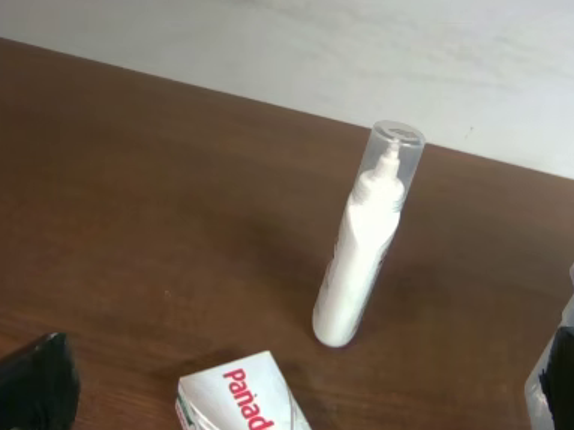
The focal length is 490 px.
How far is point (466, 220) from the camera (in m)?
0.49
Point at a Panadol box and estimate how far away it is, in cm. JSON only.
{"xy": [248, 408], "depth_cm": 23.1}
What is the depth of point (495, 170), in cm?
60.6
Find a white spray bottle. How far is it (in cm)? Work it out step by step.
Pixel: (363, 235)
Edge pixels: (341, 226), (389, 243)
Span in the image = √((389 − 341)² + (243 − 226)²) = 51 px
True span ≈ 2.8 cm
Distance = focal length × true span / span in the image = 490 × 2.8 / 51 = 26.9 cm
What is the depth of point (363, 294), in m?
0.29
